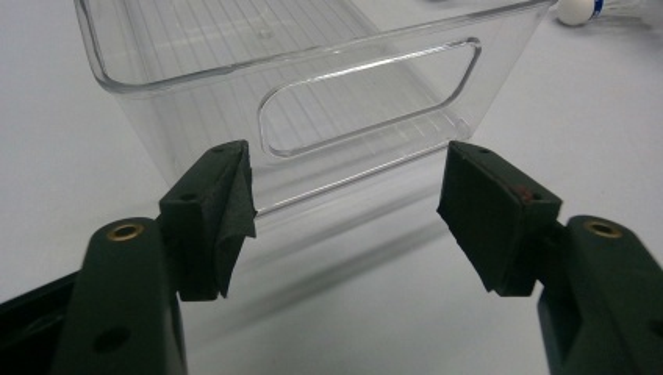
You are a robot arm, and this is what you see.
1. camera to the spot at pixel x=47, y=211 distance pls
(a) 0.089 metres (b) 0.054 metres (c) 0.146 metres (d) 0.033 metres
c
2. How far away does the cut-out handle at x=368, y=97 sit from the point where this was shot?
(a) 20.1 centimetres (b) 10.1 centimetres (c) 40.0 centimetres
a
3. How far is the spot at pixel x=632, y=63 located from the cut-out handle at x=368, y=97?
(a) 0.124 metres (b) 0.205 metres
b
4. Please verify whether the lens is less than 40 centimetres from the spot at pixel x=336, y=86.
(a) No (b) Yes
b
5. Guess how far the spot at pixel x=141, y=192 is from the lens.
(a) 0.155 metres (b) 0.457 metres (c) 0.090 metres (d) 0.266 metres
a
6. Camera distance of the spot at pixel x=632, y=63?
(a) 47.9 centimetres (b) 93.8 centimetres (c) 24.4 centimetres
c
